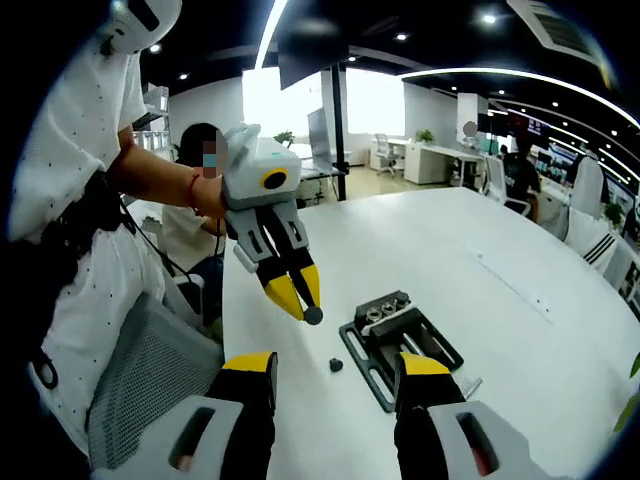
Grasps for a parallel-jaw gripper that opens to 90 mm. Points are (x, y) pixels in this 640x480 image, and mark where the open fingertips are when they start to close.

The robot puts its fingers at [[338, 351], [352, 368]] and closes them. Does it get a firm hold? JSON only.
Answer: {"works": false, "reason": "slips"}

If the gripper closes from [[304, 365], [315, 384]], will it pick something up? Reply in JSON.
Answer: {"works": false, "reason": "misses"}

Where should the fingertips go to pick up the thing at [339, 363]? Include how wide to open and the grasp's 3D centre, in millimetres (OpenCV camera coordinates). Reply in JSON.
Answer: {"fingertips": [[321, 352], [351, 379]], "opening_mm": 61, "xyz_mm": [9, 155, 263]}

